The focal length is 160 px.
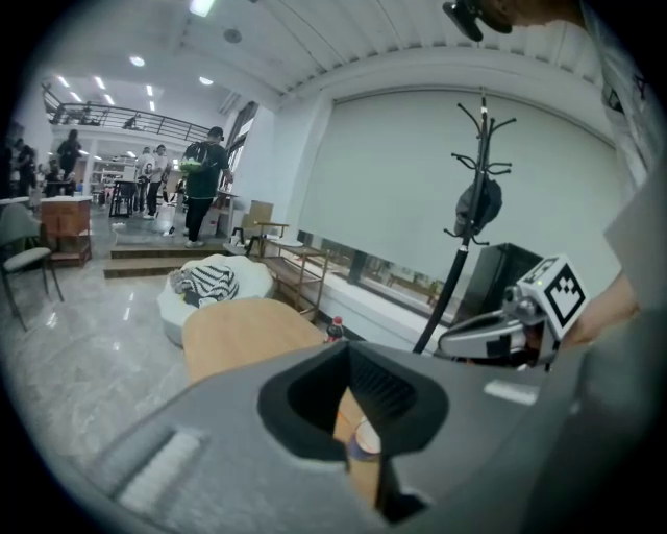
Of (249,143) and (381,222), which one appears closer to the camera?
(381,222)

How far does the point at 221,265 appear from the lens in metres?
1.079

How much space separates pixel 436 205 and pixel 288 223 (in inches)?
59.61

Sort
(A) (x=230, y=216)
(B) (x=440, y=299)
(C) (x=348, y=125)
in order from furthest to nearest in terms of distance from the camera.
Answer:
(A) (x=230, y=216) > (C) (x=348, y=125) > (B) (x=440, y=299)

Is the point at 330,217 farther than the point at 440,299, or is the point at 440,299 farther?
the point at 330,217

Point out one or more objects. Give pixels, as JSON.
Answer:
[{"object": "cup", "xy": [366, 440]}]

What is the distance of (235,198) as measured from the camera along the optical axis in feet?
8.641

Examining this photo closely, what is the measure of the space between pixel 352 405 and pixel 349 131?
6.953 feet

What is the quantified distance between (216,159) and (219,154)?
0.064m

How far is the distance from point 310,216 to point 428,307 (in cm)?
156.0

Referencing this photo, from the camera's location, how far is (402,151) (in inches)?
45.63

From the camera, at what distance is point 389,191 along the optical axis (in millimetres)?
1258

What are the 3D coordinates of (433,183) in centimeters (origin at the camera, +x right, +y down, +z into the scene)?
(72.5, -60.9, 105.4)

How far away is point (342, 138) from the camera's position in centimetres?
149.6

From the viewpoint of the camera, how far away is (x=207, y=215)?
1.991m

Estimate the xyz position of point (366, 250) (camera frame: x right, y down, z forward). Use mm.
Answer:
(237, -92, 1402)

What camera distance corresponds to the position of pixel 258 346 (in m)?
0.468

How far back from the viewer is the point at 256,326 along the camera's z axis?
0.555 metres
